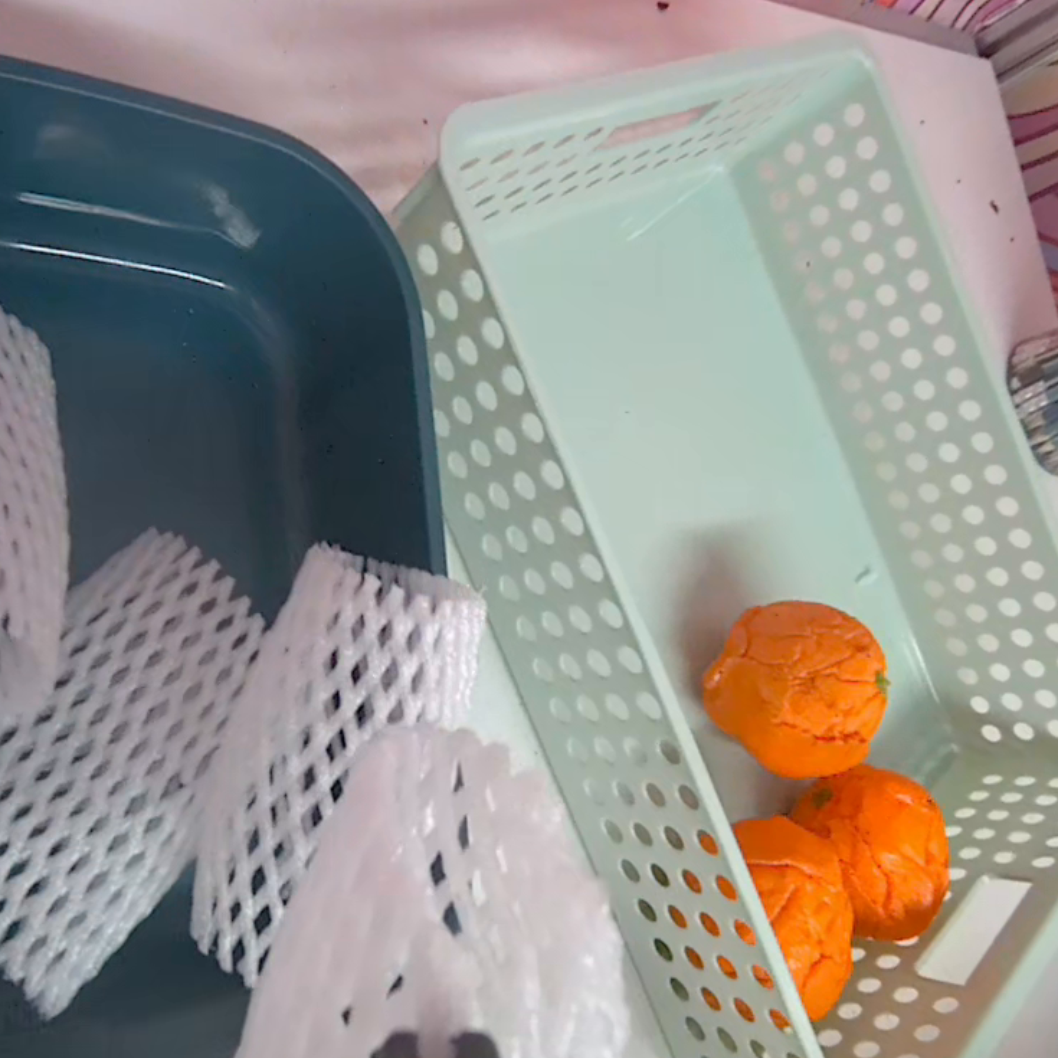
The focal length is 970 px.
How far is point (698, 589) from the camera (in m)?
0.413
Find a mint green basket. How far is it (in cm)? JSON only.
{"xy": [727, 426], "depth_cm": 44.2}
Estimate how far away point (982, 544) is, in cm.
44.5
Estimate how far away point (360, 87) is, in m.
0.366
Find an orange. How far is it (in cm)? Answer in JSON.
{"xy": [793, 684], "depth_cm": 35.9}
